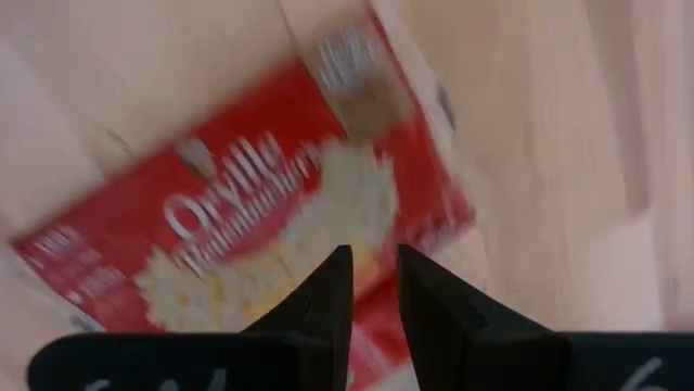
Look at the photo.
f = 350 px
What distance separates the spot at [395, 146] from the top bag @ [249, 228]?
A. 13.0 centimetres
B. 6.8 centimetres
B
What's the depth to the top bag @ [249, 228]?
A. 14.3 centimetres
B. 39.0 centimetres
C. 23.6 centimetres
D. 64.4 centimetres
A
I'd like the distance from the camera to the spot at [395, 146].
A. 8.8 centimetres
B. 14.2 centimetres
B
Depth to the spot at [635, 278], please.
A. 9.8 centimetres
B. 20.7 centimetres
B
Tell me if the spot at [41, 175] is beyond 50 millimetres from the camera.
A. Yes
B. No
A
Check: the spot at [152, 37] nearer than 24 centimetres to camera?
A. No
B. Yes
B
